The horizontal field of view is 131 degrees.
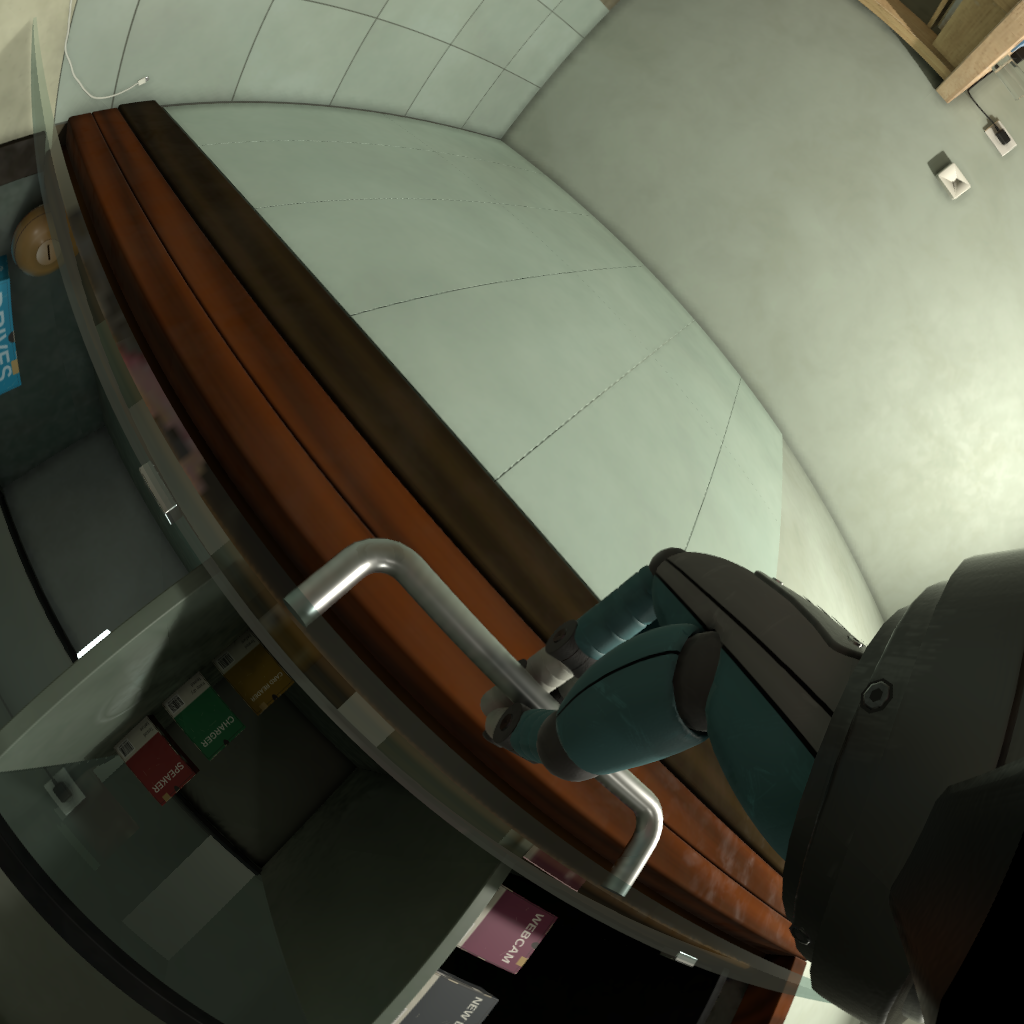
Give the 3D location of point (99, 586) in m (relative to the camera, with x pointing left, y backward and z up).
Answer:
(0.998, -0.746, -0.180)

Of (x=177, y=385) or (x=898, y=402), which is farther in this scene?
(x=898, y=402)

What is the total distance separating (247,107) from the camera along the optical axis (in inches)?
19.22

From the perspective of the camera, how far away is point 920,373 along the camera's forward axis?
865 mm

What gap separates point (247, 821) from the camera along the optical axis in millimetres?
726

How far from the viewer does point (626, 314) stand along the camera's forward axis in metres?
0.839

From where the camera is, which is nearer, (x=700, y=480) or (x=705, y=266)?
(x=700, y=480)

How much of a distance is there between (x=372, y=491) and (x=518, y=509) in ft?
0.484

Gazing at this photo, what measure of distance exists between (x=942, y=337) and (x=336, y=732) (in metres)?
1.842

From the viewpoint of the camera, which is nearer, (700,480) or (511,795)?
(511,795)

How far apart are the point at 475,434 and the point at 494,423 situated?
33 mm

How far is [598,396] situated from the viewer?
0.611 metres

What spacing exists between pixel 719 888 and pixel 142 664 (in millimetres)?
637

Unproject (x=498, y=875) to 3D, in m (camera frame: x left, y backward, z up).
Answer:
(0.013, -0.340, -0.358)

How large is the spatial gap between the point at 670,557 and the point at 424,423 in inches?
11.74

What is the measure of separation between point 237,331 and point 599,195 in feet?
4.140

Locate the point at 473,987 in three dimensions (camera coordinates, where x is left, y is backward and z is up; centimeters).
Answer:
(4.2, -28.8, -52.0)

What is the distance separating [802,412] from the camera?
1.145 metres

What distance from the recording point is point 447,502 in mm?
348

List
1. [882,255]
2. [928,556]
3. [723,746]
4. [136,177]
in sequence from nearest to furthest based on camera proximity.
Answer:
[723,746] < [136,177] < [882,255] < [928,556]

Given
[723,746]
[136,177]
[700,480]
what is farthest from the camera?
[700,480]

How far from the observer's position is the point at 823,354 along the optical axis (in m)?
1.025

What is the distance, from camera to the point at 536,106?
3.359 ft
